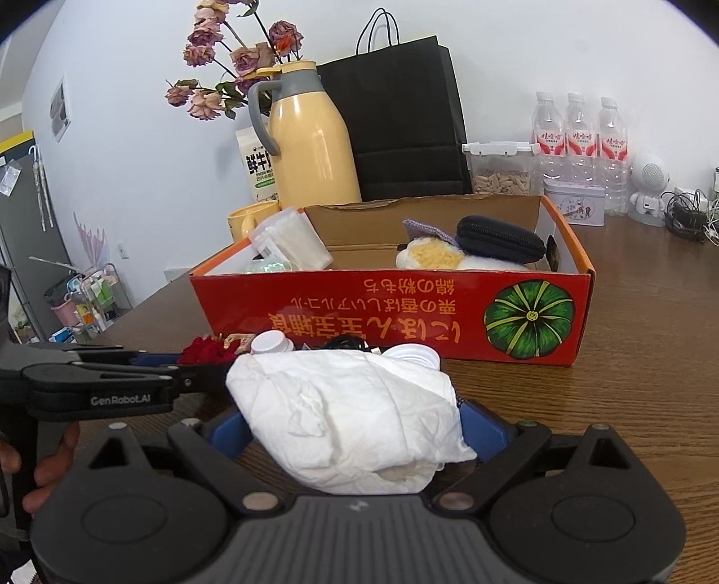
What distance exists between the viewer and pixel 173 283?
537 mm

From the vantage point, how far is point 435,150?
1.653ft

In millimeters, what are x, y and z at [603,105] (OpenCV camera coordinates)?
(437, -394, 382)

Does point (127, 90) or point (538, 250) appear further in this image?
point (127, 90)

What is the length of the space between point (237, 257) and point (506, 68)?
58.5 centimetres

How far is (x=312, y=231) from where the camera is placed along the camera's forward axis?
1.243ft

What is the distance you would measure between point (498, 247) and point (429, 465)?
18.0cm

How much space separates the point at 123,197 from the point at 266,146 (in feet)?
3.878

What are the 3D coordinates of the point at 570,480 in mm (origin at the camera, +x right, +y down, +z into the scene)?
(44, 33, 55)

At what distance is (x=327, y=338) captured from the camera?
0.263 metres

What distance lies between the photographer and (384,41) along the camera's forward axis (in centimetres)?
50.0

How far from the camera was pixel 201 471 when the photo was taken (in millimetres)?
63

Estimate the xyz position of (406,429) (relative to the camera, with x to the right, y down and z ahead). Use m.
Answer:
(0.017, 0.038, 0.117)

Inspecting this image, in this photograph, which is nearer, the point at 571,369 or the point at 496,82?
the point at 571,369

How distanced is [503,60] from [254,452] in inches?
27.93

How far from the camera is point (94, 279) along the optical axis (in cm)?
133.8

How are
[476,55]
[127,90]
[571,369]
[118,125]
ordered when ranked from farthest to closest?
[118,125] > [127,90] > [476,55] > [571,369]

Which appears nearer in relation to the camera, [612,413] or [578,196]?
[612,413]

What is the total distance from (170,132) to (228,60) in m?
0.361

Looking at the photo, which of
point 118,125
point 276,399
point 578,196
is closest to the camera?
point 276,399

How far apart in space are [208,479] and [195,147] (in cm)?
109.6

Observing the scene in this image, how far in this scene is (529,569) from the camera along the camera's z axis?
35mm

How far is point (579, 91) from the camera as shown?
0.404m
